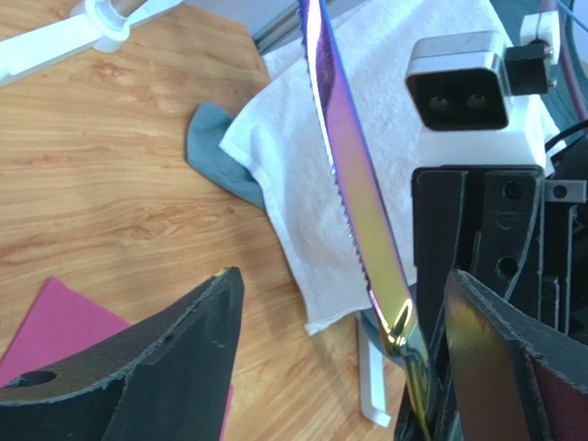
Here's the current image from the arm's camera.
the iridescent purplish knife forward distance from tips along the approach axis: 7 mm
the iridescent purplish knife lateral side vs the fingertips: Right
